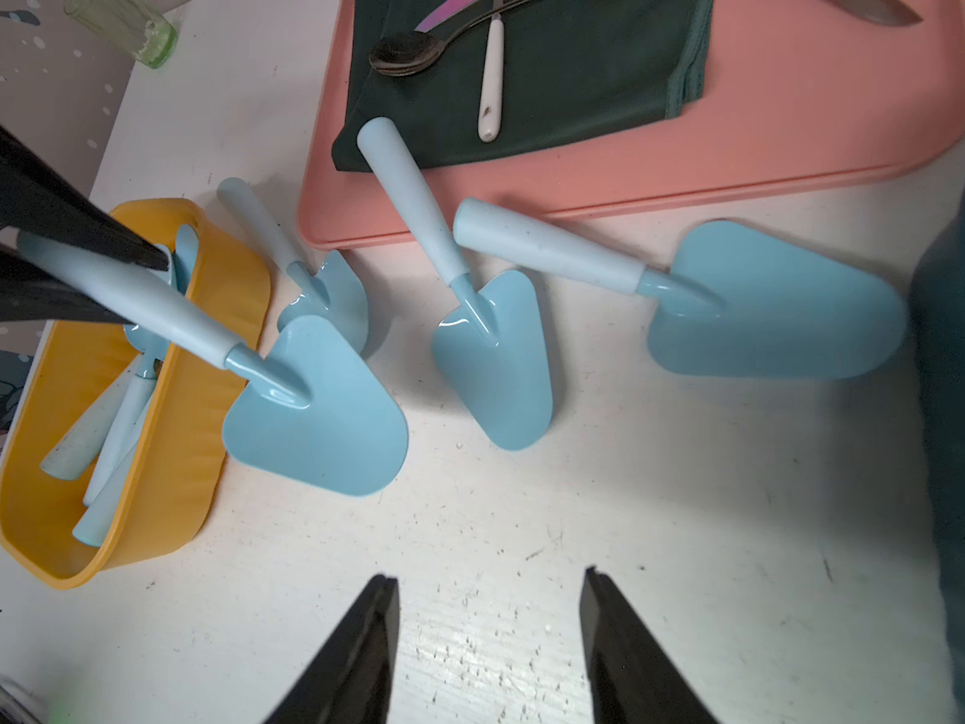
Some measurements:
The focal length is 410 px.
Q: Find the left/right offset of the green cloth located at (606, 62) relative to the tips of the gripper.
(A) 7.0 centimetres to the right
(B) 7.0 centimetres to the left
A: (A)
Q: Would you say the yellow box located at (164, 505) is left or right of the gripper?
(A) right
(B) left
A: (B)
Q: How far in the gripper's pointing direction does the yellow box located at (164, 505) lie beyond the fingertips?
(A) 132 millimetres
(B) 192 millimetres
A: (A)
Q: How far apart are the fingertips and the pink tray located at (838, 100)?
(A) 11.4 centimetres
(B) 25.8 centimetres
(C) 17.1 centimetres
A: (B)
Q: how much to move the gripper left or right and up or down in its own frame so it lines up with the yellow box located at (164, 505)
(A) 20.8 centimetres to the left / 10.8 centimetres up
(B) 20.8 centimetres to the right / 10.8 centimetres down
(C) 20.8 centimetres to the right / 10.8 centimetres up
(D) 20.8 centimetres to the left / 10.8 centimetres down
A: (D)
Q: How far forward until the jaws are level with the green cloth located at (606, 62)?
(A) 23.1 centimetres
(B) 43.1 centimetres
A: (A)
